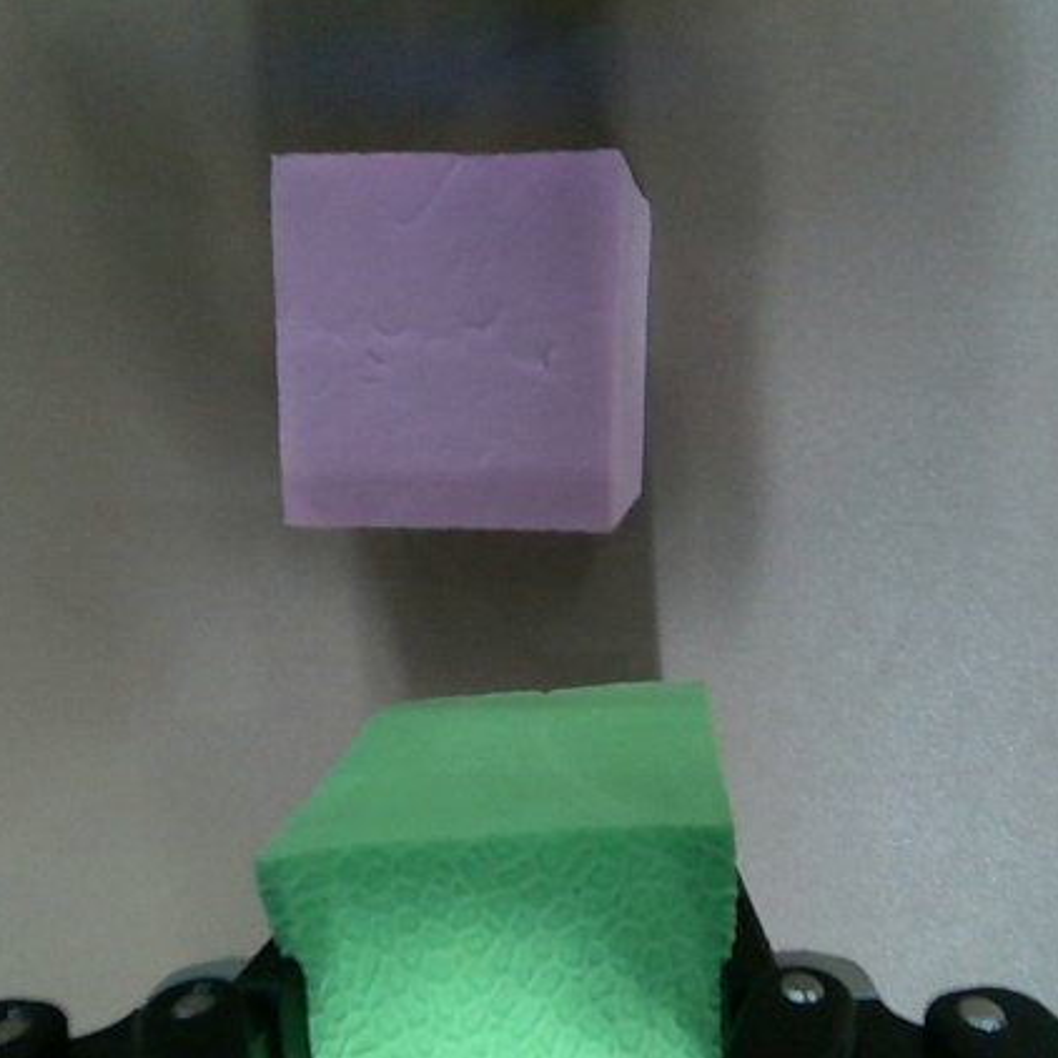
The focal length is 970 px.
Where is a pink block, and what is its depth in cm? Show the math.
Position in the image: (455, 334)
Endpoints: (461, 154), (461, 527)
Apparent size = 527 − 154 = 373 px
Actual size ≈ 6.0 cm
Distance from the camera = focal length × actual size / apparent size = 970 × 6.0 / 373 = 15.6 cm
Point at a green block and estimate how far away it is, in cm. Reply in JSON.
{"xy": [507, 901], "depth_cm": 11.6}
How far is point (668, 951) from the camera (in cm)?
11.6
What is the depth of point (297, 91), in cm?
21.6
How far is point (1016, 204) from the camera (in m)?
0.200
